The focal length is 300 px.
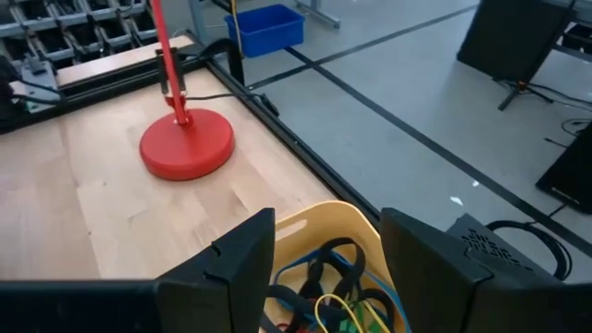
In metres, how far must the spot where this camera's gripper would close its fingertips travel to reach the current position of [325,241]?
0.245

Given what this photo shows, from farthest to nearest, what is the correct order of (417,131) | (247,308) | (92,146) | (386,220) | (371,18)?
(371,18) → (417,131) → (92,146) → (386,220) → (247,308)

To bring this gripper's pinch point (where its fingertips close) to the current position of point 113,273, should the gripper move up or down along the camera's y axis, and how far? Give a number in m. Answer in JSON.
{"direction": "down", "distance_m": 0.105}

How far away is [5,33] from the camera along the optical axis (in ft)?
5.320

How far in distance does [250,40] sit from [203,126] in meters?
1.992

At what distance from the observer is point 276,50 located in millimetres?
2432

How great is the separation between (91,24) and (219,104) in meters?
1.809

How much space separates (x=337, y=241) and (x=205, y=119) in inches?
12.08

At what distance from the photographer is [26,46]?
1722 mm

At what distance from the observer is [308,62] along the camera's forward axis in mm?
2312

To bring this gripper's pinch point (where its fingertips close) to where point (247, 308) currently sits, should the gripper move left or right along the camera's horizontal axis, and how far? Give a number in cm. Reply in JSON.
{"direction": "left", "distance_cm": 2.3}

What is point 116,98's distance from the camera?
23.15 inches

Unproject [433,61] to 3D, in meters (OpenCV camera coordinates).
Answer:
(1.054, -0.832, 2.308)

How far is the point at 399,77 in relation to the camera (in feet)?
7.106

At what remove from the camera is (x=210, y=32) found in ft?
8.641

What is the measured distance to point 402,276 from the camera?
0.289 feet

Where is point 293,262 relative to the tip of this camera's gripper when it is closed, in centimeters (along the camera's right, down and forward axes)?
(-1.5, 8.9, 23.4)

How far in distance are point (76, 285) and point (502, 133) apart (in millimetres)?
2117

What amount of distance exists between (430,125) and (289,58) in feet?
3.917

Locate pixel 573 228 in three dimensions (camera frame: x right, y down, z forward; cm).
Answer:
(122.8, 26.3, 131.6)

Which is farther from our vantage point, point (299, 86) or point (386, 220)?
point (299, 86)

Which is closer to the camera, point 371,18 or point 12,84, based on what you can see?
point 12,84

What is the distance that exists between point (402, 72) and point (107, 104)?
6.805ft

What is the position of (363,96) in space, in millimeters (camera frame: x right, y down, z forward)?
(439, -482, 2004)

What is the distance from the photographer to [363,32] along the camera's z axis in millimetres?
2655

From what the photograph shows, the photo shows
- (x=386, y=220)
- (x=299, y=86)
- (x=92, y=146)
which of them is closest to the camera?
(x=386, y=220)

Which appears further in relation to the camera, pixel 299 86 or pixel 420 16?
pixel 420 16
